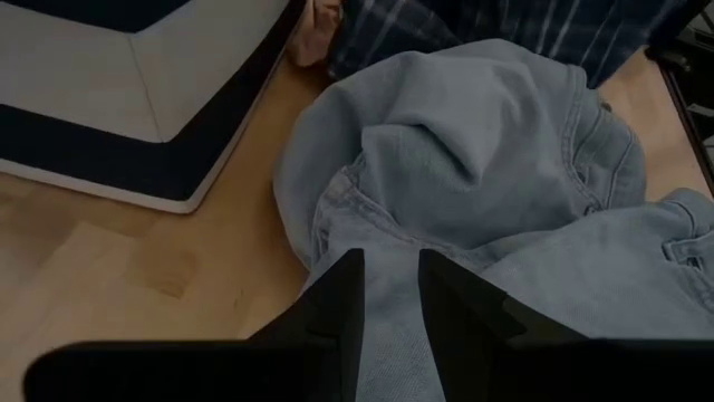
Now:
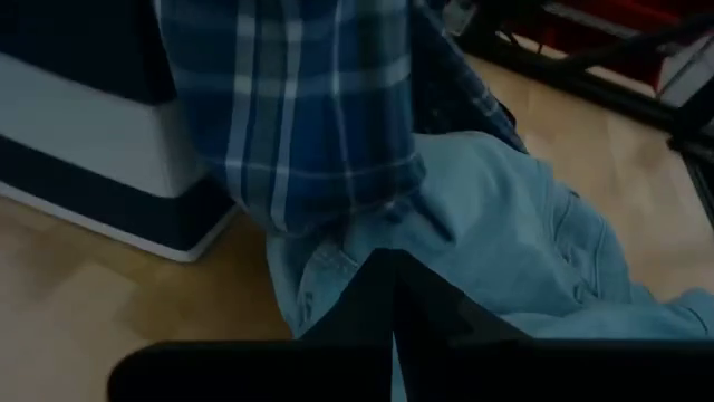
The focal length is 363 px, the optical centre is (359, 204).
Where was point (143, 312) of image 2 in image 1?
[150, 266]
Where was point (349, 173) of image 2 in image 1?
moved
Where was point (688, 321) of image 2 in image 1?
[678, 213]
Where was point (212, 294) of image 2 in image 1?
[217, 241]
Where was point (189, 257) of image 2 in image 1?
[187, 207]
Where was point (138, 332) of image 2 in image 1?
[149, 285]
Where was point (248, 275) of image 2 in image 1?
[249, 219]
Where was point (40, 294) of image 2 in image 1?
[38, 260]
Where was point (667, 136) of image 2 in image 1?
[645, 47]
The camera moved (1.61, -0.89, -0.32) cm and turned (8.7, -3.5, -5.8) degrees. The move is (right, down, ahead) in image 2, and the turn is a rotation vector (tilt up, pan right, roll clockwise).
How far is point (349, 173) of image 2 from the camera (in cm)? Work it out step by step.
Match in image 1: it moved, so can't triangulate
Estimated depth ≈ 14.0 cm
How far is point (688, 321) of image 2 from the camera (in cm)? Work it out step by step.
Match in image 1: (678, 213)
Lens distortion: small
Without the rotation = (678, 213) rotated by (-8.7, 3.5, 5.8) degrees = (722, 307)
Parallax in x = 722 − 688 = 34 px
Pixels from centre = 722 − 359 = 363 px
Depth = (focal length × move right − pixels from centre × move ahead) ÷ parallax = (363 × 1.61 − 363 × (-0.32)) ÷ 34 = (584.43 − (-116.16)) ÷ 34 = 700.59 ÷ 34 = 20.6 cm
